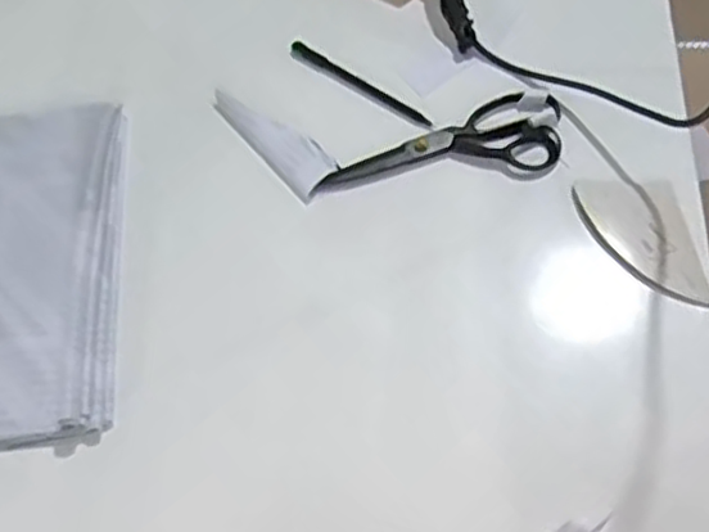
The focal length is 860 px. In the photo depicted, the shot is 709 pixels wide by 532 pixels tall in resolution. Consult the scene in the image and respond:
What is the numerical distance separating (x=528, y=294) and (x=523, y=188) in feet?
0.31

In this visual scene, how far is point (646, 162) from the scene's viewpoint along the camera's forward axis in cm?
69.7

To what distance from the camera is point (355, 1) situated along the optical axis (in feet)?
2.73

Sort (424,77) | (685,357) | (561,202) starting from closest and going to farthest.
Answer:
(685,357) < (561,202) < (424,77)

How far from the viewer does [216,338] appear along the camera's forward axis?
2.238 feet

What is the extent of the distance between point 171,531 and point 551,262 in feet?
1.14

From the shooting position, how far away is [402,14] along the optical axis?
2.672ft

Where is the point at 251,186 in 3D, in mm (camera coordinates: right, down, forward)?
(-88, -67, 735)

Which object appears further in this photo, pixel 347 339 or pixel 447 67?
pixel 447 67

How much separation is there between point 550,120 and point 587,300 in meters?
0.17

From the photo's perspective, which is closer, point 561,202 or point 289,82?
point 561,202

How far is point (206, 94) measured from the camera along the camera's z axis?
2.592 ft

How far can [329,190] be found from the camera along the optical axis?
2.351ft

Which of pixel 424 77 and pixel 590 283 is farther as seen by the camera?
pixel 424 77

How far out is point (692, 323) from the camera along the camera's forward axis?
2.048 ft

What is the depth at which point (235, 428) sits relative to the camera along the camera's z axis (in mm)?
654

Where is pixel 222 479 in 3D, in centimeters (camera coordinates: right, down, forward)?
(-9.7, 15.7, 63.5)

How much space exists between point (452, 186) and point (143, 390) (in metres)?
0.29

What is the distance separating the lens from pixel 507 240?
0.68 m

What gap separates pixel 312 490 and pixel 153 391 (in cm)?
14.5

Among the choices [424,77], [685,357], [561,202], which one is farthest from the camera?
[424,77]

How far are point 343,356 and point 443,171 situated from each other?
17.6cm

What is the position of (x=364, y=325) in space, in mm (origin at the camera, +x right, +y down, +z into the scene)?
(8, 47, 672)
